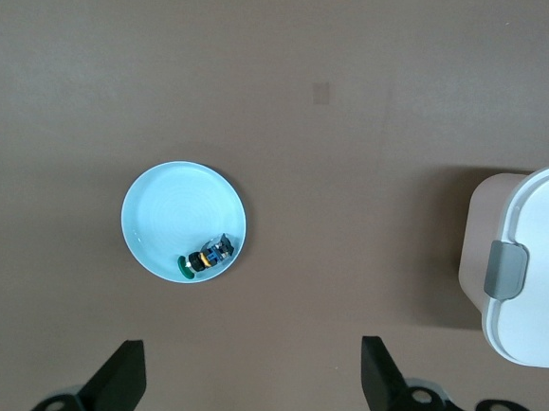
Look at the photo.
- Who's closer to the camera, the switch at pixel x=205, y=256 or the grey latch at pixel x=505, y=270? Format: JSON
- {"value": "grey latch"}
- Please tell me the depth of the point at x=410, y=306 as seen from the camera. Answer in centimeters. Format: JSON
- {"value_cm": 56.8}
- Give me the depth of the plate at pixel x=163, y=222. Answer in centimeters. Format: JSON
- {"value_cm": 55.8}
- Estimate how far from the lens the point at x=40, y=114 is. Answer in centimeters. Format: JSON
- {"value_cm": 53.9}
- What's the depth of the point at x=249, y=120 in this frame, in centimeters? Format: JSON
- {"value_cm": 52.7}
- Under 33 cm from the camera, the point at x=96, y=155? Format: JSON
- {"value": false}
